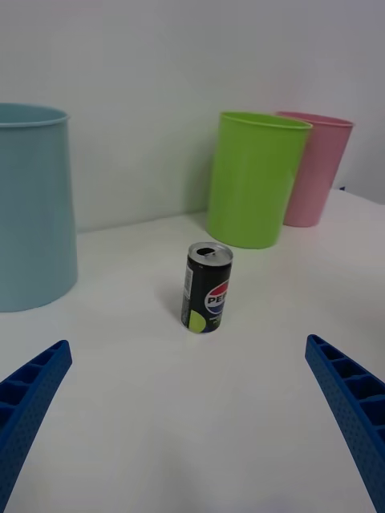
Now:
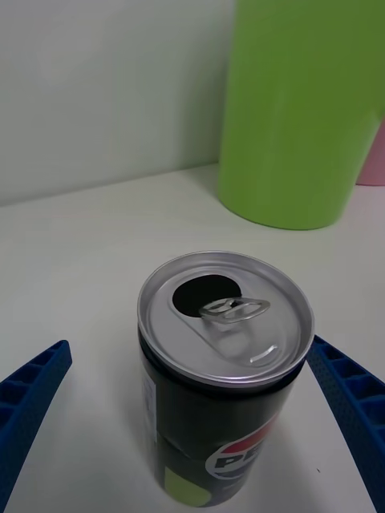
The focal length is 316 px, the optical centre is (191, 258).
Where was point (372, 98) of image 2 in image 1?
[281, 184]
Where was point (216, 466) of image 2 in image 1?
[208, 302]
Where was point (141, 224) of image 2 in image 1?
[166, 243]
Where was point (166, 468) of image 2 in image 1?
[191, 311]
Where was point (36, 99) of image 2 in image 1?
[114, 177]
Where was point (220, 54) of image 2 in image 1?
[210, 152]
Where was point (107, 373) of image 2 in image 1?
[160, 299]
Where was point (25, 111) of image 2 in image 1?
[108, 182]
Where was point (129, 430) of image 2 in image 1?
[173, 315]
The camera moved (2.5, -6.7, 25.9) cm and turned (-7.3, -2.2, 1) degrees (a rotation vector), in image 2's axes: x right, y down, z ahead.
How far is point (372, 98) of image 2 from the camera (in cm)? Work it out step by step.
Match in image 1: (281, 184)
Lens distortion: small
With the camera's turn undone = (281, 184) rotated by (7.3, 2.2, -1) degrees = (296, 137)
Disparity in x = 296 − 372 = -76 px
Pixels from centre = 296 − 191 = 105 px
Depth = (focal length × move right − pixels from centre × move ahead) / disparity = (316 × 2.5 − 105 × 25.9) / (-76) = (790 − 2719.5) / (-76) = -1929.5 / (-76) = 25.4 cm
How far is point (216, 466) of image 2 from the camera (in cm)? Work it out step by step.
Match in image 1: (208, 302)
Lens distortion: small
With the camera's turn undone = (208, 302) rotated by (7.3, 2.2, -1) degrees = (220, 261)
Disparity in y = 261 − 466 = -205 px
Pixels from centre = 261 − 258 = 3 px
Depth = (focal length × move down − pixels from centre × move ahead) / disparity = (316 × (-6.7) − 3 × 25.9) / (-205) = (-2117.2 − 77.7) / (-205) = -2194.9 / (-205) = 10.7 cm
